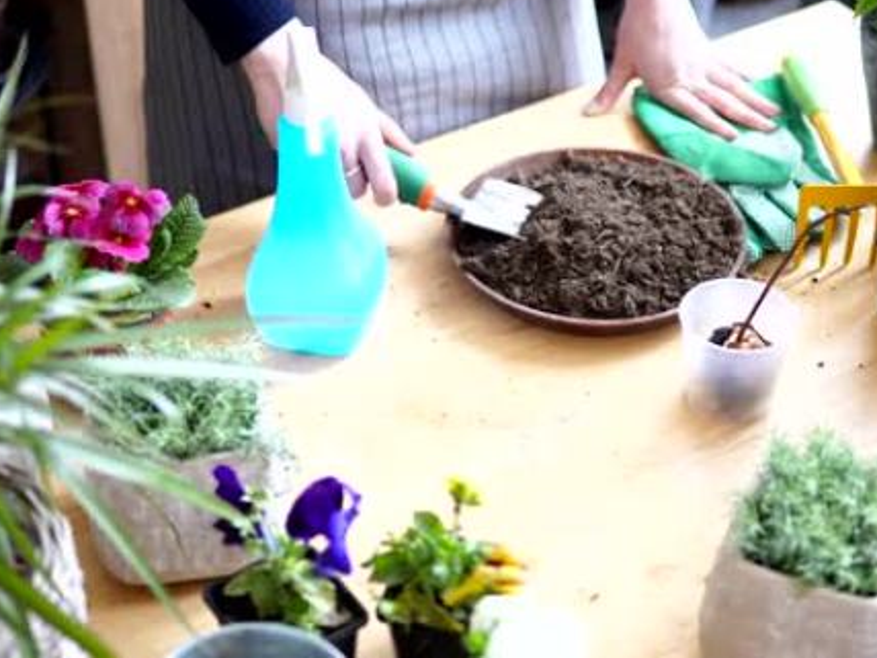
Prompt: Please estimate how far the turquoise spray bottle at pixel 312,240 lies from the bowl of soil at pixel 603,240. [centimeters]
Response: The real-world distance between the turquoise spray bottle at pixel 312,240 and the bowl of soil at pixel 603,240 is approximately 24 cm.

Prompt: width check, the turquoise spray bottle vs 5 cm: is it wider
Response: Yes

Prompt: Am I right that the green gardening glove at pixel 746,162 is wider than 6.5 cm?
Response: Yes

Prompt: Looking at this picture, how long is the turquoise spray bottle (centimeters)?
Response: The physical length of the turquoise spray bottle comes to roughly 23 cm.

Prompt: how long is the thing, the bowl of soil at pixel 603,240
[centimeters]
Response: The span of the bowl of soil at pixel 603,240 along its longest direction is 22 cm.

